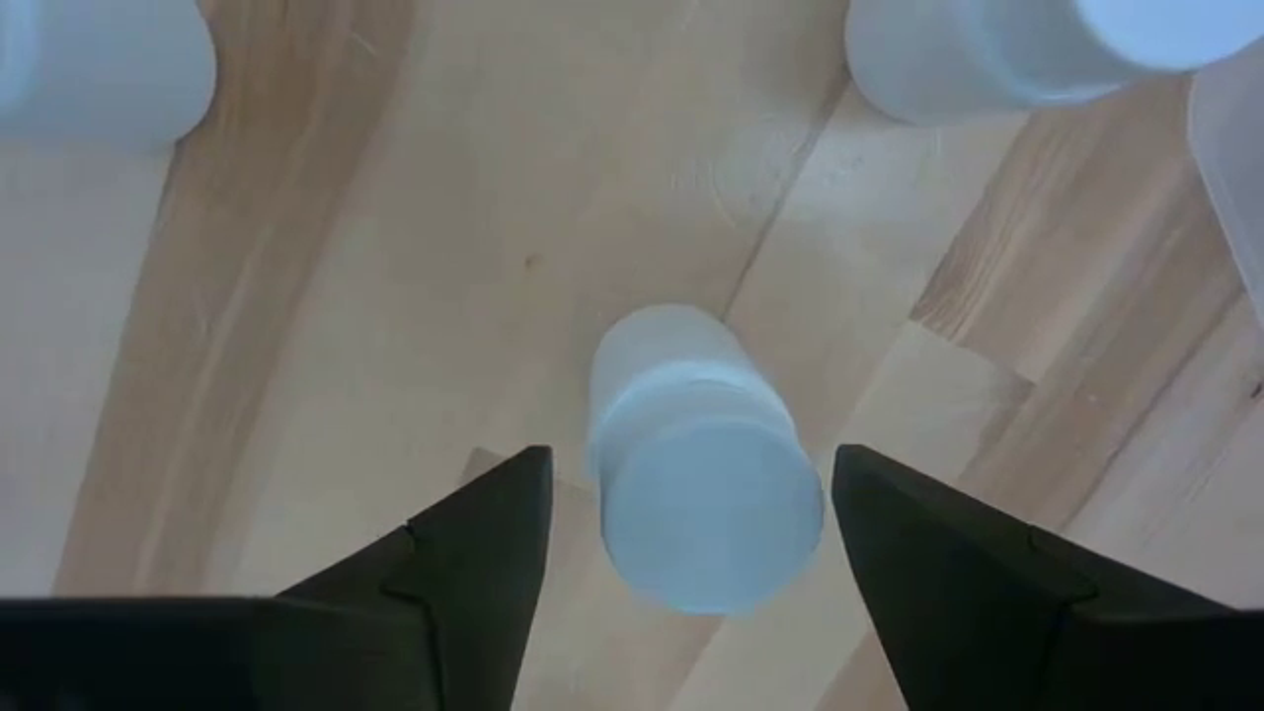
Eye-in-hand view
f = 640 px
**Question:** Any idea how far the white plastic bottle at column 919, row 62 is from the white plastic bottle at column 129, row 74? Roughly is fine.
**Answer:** It comes to 0.15 m.

